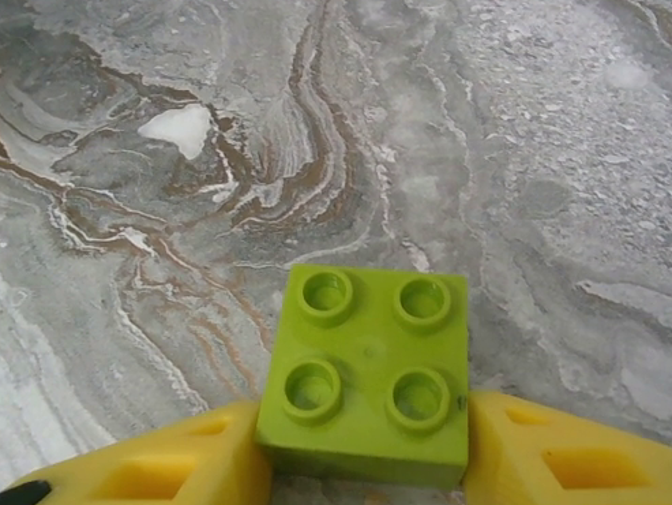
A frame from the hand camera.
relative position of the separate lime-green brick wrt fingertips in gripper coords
0.000 m left, 0.014 m up, 0.007 m back.
